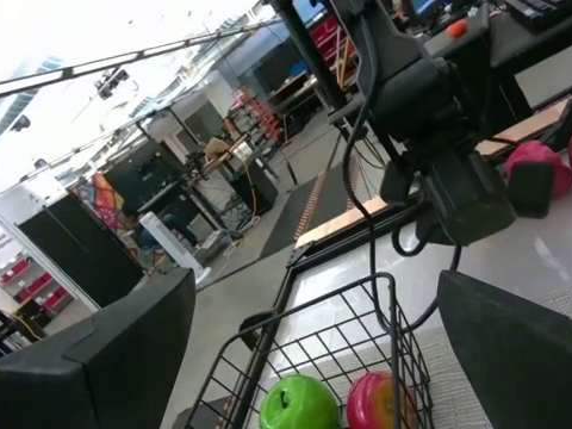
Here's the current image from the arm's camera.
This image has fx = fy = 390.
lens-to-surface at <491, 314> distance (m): 0.08
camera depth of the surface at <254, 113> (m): 5.20
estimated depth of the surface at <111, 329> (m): 0.07
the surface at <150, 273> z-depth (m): 5.21
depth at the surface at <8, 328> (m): 2.72
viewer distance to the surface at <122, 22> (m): 4.27
